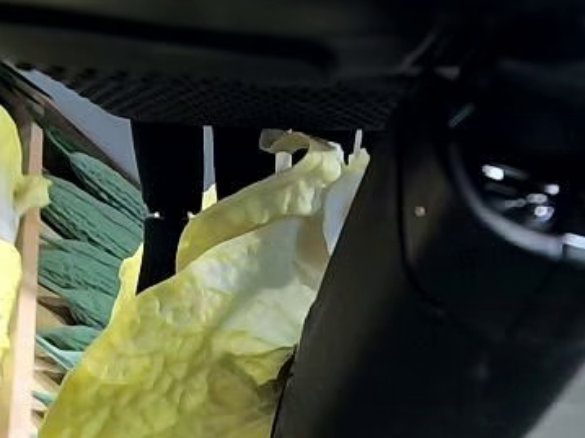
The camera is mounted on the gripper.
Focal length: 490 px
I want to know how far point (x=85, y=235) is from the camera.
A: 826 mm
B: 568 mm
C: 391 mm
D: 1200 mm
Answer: B: 568 mm
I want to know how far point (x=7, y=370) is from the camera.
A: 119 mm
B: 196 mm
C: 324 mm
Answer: C: 324 mm
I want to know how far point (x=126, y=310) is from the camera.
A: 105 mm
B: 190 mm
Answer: A: 105 mm
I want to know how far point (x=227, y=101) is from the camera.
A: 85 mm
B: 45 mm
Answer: A: 85 mm
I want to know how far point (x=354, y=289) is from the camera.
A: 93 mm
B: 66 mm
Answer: B: 66 mm
